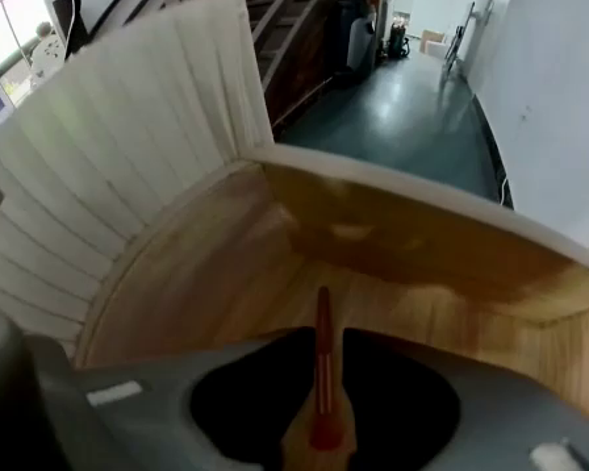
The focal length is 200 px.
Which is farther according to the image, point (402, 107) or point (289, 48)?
point (402, 107)

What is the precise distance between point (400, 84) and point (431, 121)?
0.762 metres

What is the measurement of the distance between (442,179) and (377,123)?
62.1cm

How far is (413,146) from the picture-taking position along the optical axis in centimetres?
105.4

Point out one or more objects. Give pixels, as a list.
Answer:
- thin red makeup pencil (324, 313)
- open drawer (475, 317)

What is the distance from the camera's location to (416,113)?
4.096ft

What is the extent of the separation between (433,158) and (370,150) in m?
0.413

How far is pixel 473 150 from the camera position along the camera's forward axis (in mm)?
992

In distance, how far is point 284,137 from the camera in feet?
3.896

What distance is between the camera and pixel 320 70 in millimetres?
1219

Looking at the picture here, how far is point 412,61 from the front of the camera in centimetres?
205.5

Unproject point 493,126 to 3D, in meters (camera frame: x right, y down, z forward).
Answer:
(1.468, -0.835, 0.913)

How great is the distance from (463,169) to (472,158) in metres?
0.186

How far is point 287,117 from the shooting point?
115.4 centimetres

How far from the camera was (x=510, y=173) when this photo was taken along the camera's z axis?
2.200 ft

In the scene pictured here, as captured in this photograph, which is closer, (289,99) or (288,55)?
(288,55)

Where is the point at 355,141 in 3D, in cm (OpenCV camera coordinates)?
(36.6, -58.9, 111.5)
